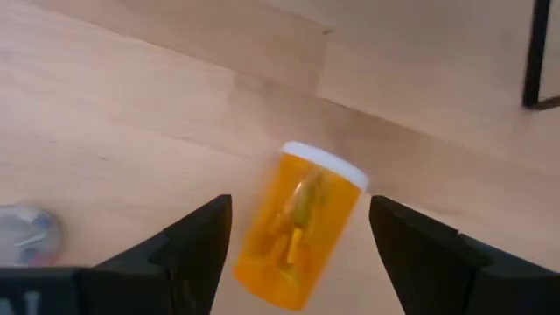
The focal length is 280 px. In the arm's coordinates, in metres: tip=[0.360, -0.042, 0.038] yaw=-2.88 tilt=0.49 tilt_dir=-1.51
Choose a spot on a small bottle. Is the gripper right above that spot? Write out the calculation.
Small bottle: at (318, 186)
Where the gripper would land: (296, 204)
Error right in the picture ≈ 0.010 m
Error up in the picture ≈ 0.008 m
Picture right, in the arm's axes = (cos(yaw), sin(yaw)) = (cos(-2.88), sin(-2.88)) = (-0.966, -0.259)
Picture up, in the arm's axes = (-sin(yaw), cos(yaw)) = (0.259, -0.966)
Move = error right · picture right + error up · picture up = 0.010 · (-0.966, -0.259) + 0.008 · (0.259, -0.966) = (-0.008, -0.010) m
Target = tip + move = (0.360, -0.042) + (-0.008, -0.010) = (0.352, -0.052) m
Distance to move = √((-0.008)² + (-0.010)²) = 0.013 m
Lined up (within 0.02 m)? 0.013 < 0.02, so yes
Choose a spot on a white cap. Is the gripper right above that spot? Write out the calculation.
White cap: at (298, 149)
Where the gripper would land: (296, 204)
Error right in the picture ≈ 0.005 m
Error up in the picture ≈ 0.029 m
Picture right, in the arm's axes = (cos(yaw), sin(yaw)) = (cos(-2.88), sin(-2.88)) = (-0.966, -0.259)
Picture up, in the arm's axes = (-sin(yaw), cos(yaw)) = (0.259, -0.966)
Move = error right · picture right + error up · picture up = 0.005 · (-0.966, -0.259) + 0.029 · (0.259, -0.966) = (0.003, -0.029) m
Target = tip + move = (0.360, -0.042) + (0.003, -0.029) = (0.363, -0.071) m
Distance to move = √(0.003² + (-0.029)²) = 0.029 m
Lined up (within 0.02 m)? 0.029 ≥ 0.02, so no
